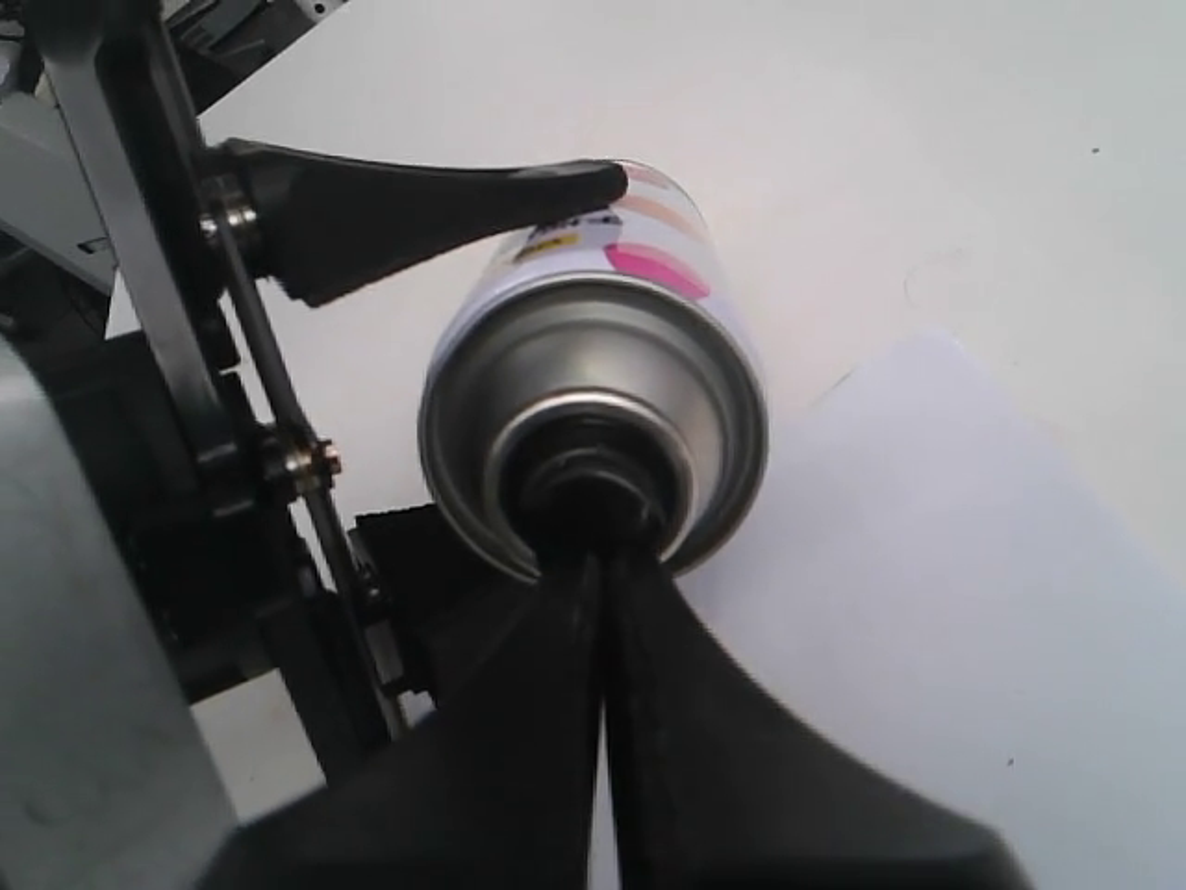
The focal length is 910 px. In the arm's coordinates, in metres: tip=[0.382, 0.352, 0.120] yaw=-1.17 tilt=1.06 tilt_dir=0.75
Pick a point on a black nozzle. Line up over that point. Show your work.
Black nozzle: at (592, 486)
Spot straight below the gripper: (883, 840)
Offset right in the image ~ 0.002 m
Offset up in the image ~ 0.024 m
Image right, in the arm's axes = (cos(yaw), sin(yaw)) = (cos(-1.17), sin(-1.17)) = (0.390, -0.921)
Image up, in the arm's axes = (-sin(yaw), cos(yaw)) = (0.921, 0.390)
Move = offset right * image right + offset up * image up = 0.002 * (0.390, -0.921) + 0.024 * (0.921, 0.390) = (0.023, 0.008) m
Goal = tip + move = (0.382, 0.352) + (0.023, 0.008) = (0.405, 0.360) m
Distance to move = sqrt(0.023**2 + 0.008**2) = 0.024 m
Lined up to begin with (within 0.02 m)? 0.024 >= 0.02, so no
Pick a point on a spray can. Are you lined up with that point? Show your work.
Spray can: at (612, 355)
Spot straight below the gripper: (883, 840)
Offset right in the image ~ 0.006 m (as if seen from straight overhead; perspective puts the point's pixel left of the landing spot)
Offset up in the image ~ 0.045 m
Image right, in the arm's axes = (cos(yaw), sin(yaw)) = (cos(-1.17), sin(-1.17)) = (0.390, -0.921)
Image up, in the arm's axes = (-sin(yaw), cos(yaw)) = (0.921, 0.390)
Move = offset right * image right + offset up * image up = 0.006 * (0.390, -0.921) + 0.045 * (0.921, 0.390) = (0.044, 0.012) m
Goal = tip + move = (0.382, 0.352) + (0.044, 0.012) = (0.426, 0.364) m
Distance to move = sqrt(0.044**2 + 0.012**2) = 0.046 m
Lined up (within 0.02 m)? 0.046 >= 0.02, so no
